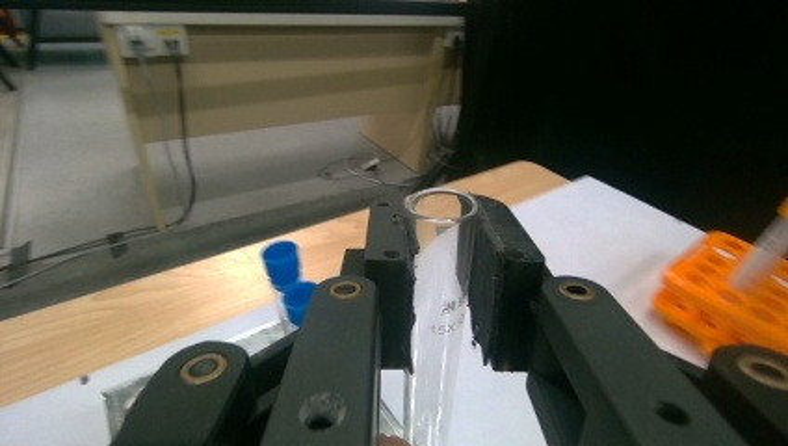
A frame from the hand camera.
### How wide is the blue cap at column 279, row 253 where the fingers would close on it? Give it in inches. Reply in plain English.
In reality, the blue cap at column 279, row 253 is 0.5 in wide.

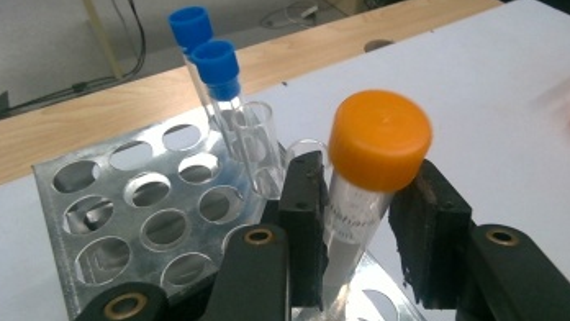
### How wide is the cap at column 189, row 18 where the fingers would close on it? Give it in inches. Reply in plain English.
In reality, the cap at column 189, row 18 is 0.6 in wide.

